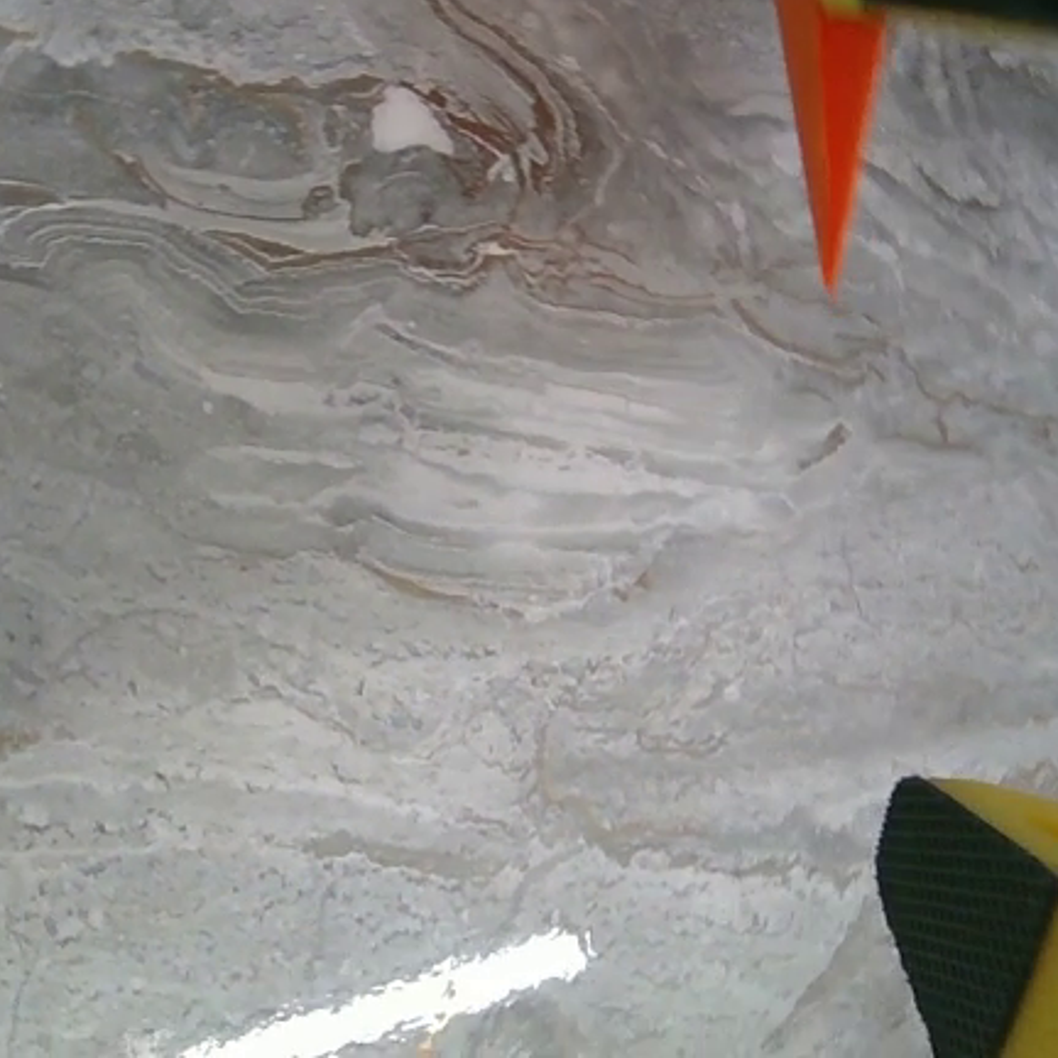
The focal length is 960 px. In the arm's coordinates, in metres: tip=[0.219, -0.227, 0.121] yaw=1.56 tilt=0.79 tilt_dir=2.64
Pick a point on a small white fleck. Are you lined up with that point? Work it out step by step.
Small white fleck: at (407, 118)
Spot straight below the gripper: (188, 765)
Offset right in the image ≈ 0.044 m
Offset up in the image ≈ 0.152 m
Image right, in the arm's axes = (cos(yaw), sin(yaw)) = (cos(1.56), sin(1.56)) = (0.011, 1.000)
Image up, in the arm's axes = (-sin(yaw), cos(yaw)) = (-1.000, 0.011)
Move = offset right × image right + offset up × image up = 0.044 × (0.011, 1.000) + 0.152 × (-1.000, 0.011) = (-0.152, 0.046) m
Target = tip + move = (0.219, -0.227) + (-0.152, 0.046) = (0.067, -0.181) m
Length of the move = √((-0.152)² + 0.046²) = 0.159 m
Lined up (within 0.02 m)? 0.159 ≥ 0.02, so no
